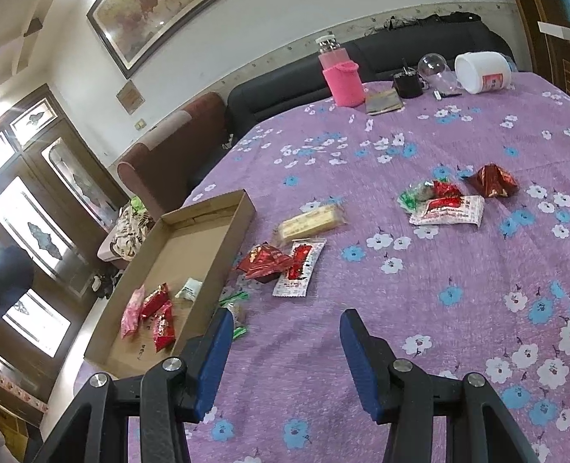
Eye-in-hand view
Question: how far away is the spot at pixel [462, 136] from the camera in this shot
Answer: 30.2 cm

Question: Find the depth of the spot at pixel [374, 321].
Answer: 19.1 cm

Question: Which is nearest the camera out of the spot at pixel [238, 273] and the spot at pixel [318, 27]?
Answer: the spot at pixel [238, 273]

